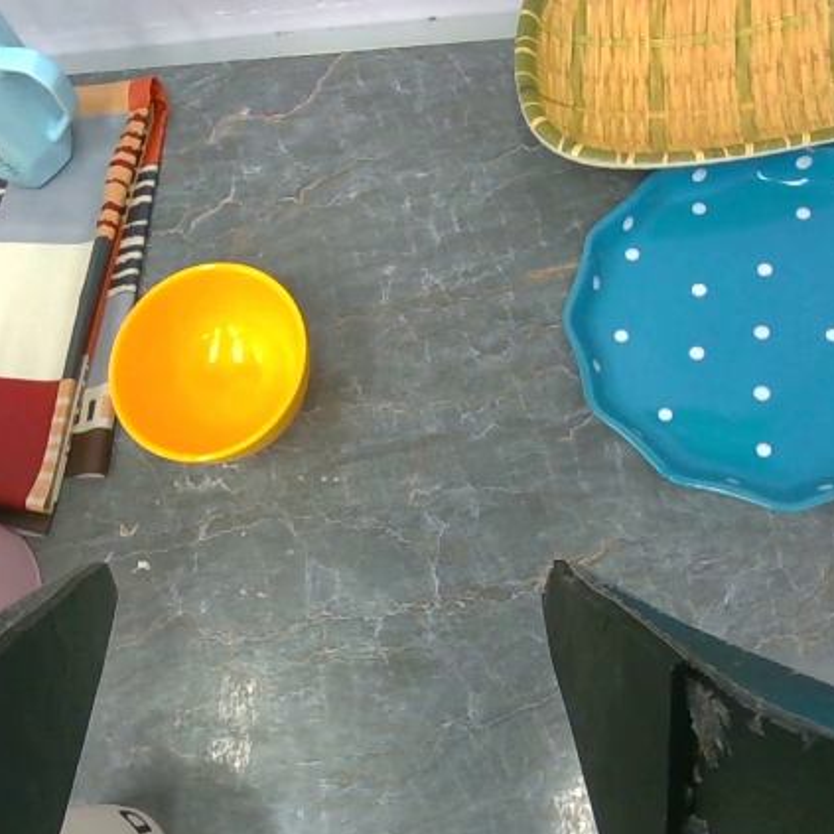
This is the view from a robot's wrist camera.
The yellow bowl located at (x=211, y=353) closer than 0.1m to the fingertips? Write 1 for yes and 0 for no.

0

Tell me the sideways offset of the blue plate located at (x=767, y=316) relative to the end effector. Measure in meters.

Estimate: 0.224m right.

